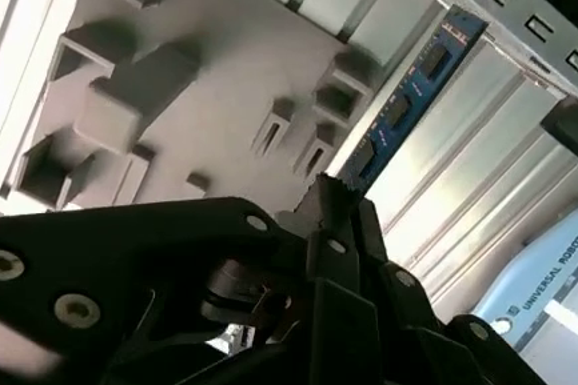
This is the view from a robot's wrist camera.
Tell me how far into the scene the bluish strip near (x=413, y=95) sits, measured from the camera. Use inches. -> about 6.1 inches
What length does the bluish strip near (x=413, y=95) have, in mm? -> about 58 millimetres
